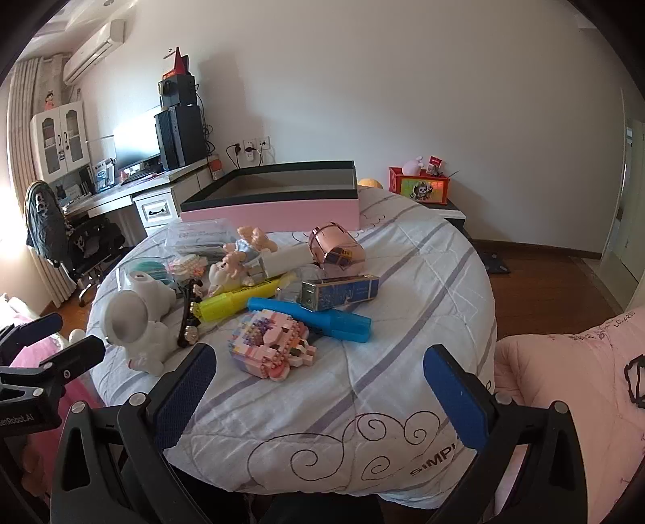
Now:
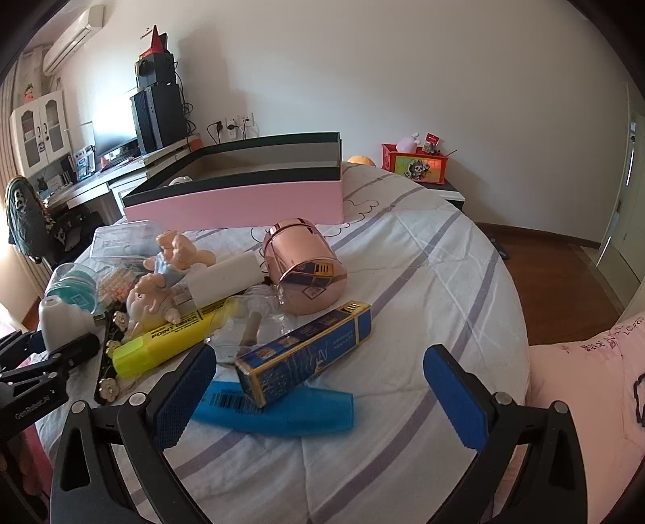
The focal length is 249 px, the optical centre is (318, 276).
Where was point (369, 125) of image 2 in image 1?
[377, 150]
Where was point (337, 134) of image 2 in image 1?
[352, 162]
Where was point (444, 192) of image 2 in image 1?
[446, 211]
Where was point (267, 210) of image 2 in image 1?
[301, 219]
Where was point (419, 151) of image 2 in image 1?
[423, 173]
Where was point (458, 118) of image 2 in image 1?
[459, 140]
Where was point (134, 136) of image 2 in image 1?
[156, 153]
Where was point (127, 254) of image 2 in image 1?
[199, 244]
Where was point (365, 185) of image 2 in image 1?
[374, 203]
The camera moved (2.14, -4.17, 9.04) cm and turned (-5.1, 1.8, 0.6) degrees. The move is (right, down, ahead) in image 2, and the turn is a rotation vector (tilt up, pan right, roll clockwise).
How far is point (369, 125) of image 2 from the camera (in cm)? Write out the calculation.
In image 1: (377, 150)
Lens distortion: too large to triangulate
Depth by eye ≈ 119.7 cm
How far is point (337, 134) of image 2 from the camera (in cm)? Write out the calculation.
In image 1: (352, 162)
Lens distortion: too large to triangulate
Depth by eye ≈ 39.2 cm
